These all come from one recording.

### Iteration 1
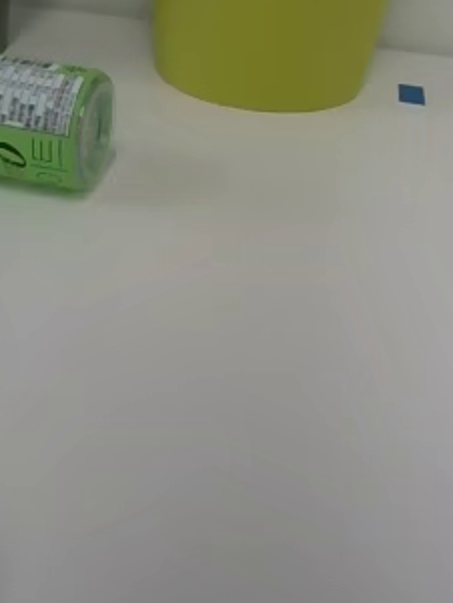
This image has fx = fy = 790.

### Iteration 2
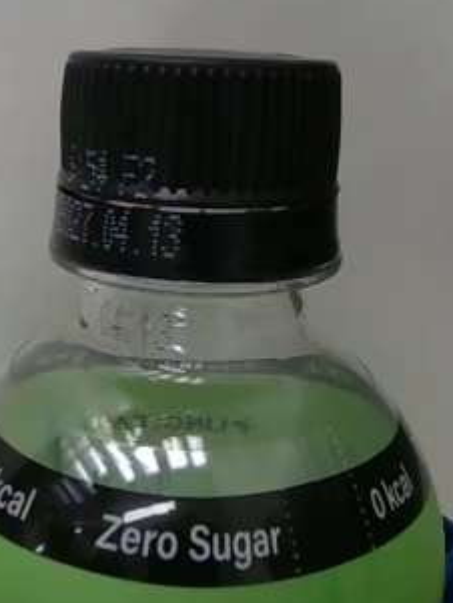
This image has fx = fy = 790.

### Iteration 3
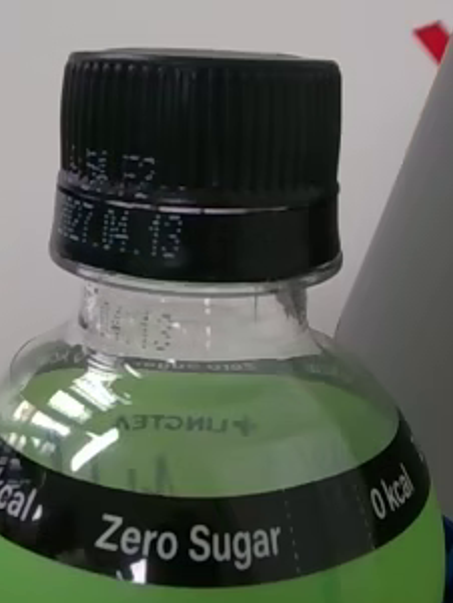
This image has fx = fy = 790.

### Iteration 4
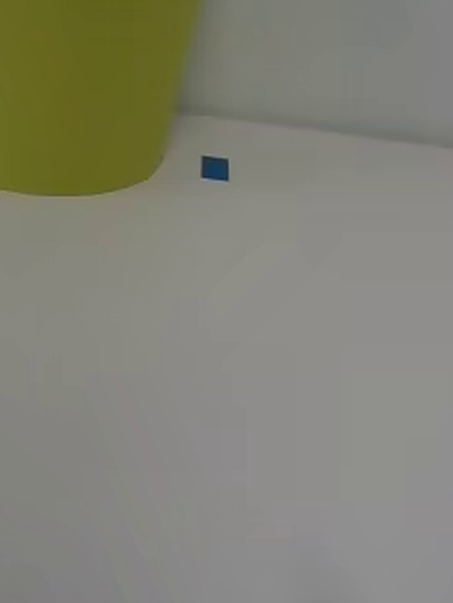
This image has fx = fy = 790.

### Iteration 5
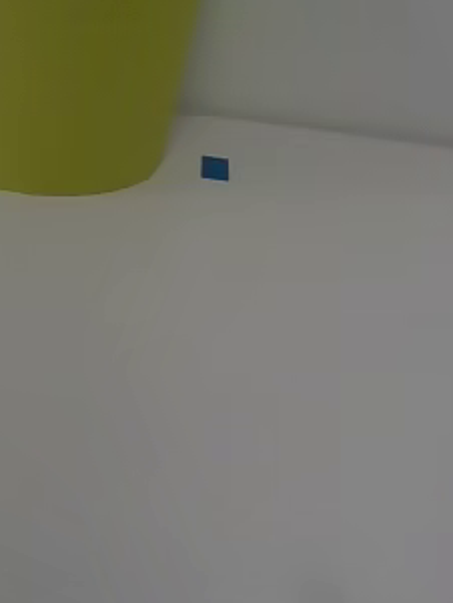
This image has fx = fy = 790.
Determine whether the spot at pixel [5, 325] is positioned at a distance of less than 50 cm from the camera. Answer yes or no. Yes.
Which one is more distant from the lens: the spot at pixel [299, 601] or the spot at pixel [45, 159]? It's the spot at pixel [45, 159].
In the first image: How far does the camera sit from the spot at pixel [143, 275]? Approximately 35.9 cm.
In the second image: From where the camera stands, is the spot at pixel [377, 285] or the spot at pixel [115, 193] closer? That would be the spot at pixel [115, 193].
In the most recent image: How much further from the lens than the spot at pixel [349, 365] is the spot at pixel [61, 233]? It's 5.6 cm farther away.
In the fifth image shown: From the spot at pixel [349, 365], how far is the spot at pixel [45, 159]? Looks like 20.7 cm.
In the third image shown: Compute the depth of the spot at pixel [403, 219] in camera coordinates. 20.1 cm.
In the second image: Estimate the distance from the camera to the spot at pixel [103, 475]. The spot at pixel [103, 475] sits about 8.8 cm away.
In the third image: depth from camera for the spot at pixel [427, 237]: I'd say 18.0 cm.
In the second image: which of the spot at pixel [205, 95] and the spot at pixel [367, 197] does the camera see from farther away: That's the spot at pixel [367, 197].
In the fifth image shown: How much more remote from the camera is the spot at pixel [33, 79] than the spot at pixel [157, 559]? 15.2 cm, approximately.
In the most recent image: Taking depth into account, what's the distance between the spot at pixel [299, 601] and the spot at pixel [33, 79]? My estimate is 29.2 cm.
